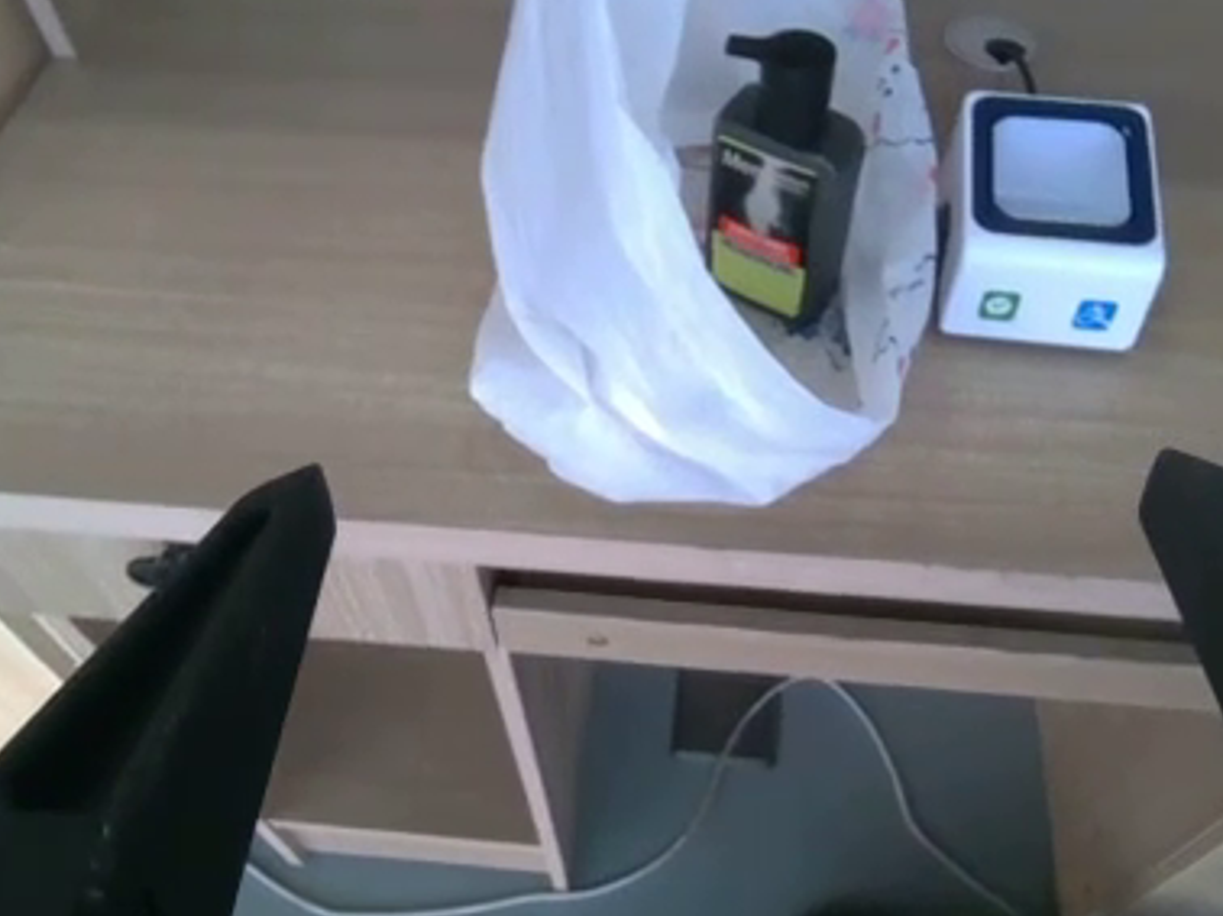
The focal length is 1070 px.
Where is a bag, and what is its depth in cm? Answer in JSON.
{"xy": [681, 406], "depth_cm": 39.4}
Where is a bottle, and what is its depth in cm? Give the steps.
Position in the image: (787, 147)
Edge pixels: (774, 316), (800, 30)
Size in the image = sqrt((800 - 774)**2 + (316 - 30)**2) = 287 px
Physical size ~ 13.0 cm
Distance = focal length * physical size / size in the image = 1070 * 13.0 / 287 = 48.5 cm
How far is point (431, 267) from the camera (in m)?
0.540
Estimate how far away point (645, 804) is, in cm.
110.3
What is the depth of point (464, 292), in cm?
53.0
